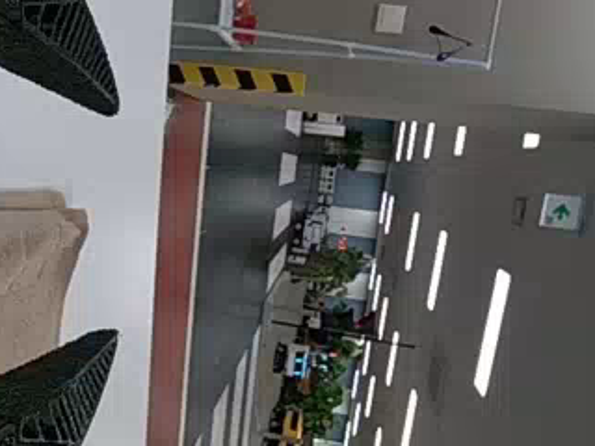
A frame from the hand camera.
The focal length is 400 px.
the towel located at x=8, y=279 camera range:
0.29 meters.
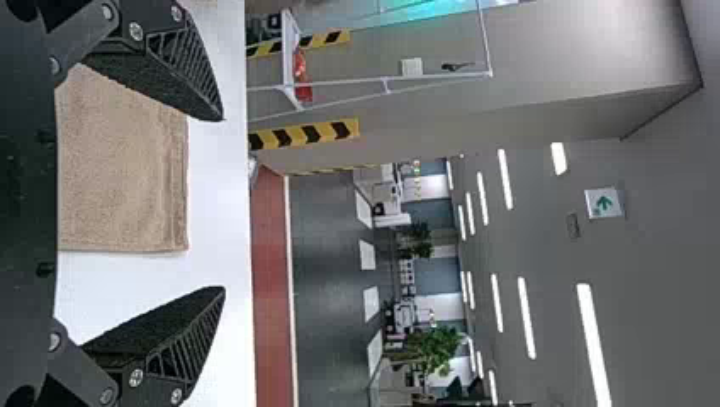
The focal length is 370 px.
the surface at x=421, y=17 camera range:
2.35 meters.
